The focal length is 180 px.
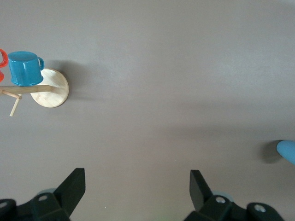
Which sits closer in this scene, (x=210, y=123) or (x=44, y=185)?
(x=210, y=123)

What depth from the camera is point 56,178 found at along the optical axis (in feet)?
2.150

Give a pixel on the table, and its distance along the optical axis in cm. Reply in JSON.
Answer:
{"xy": [137, 187], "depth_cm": 65.6}

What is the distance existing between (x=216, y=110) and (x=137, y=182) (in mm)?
384

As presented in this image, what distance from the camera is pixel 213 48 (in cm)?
57.5

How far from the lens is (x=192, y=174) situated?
14.0cm

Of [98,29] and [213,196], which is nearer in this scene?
[213,196]

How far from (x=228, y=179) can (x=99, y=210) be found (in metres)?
0.497

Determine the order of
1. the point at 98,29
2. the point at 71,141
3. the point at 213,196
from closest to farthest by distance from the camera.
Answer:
the point at 213,196 → the point at 98,29 → the point at 71,141

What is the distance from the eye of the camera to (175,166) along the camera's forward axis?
641 millimetres

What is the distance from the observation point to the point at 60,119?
0.620 metres

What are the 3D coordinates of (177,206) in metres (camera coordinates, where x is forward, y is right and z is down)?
(0.667, 0.108, 0.355)

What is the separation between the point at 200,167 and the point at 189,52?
1.314ft

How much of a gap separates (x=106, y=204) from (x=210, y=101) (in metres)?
0.536

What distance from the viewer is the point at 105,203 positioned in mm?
669

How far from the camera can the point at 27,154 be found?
2.104 ft

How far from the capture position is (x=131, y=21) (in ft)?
1.855

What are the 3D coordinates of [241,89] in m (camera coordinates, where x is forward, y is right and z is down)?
(0.595, 0.311, -0.078)
